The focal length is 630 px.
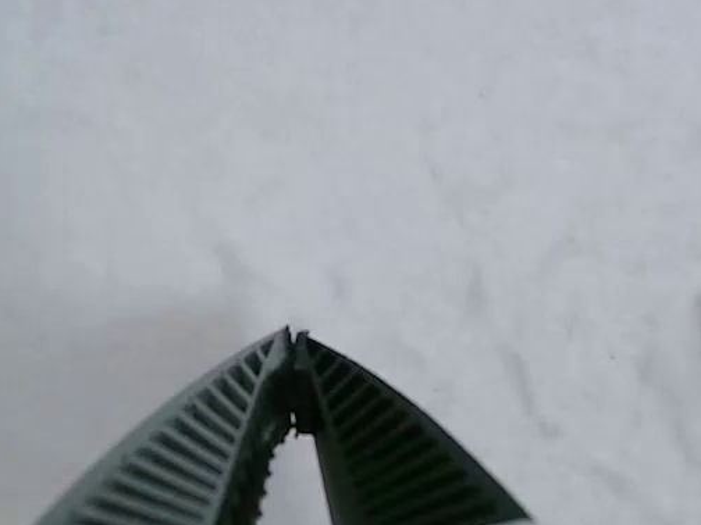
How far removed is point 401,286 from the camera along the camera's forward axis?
135mm

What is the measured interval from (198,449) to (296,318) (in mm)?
48

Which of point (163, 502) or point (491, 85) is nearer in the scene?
point (163, 502)

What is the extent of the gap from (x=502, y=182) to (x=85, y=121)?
3.56 inches

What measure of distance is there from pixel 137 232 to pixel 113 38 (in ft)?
0.138

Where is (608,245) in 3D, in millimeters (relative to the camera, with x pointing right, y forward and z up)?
(55, 136, 4)

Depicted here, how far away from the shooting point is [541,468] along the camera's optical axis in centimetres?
13.8

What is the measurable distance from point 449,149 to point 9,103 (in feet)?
0.312

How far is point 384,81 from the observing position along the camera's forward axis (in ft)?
0.438

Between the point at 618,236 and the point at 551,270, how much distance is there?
0.052ft

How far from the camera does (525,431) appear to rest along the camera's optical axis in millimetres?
138

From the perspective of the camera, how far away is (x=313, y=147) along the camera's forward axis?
134mm

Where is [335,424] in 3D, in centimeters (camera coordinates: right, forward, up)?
(-0.2, 10.1, -2.6)

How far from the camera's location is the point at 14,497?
0.135 meters

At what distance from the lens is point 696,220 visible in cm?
13.6

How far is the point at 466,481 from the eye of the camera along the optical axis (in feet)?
0.288

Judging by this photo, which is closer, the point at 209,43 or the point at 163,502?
the point at 163,502

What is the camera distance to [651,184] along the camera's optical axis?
0.136 metres

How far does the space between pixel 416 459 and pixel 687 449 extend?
0.259ft

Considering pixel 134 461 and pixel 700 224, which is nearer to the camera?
pixel 134 461

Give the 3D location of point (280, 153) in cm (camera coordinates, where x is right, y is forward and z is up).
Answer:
(-1.5, 13.4, 2.3)
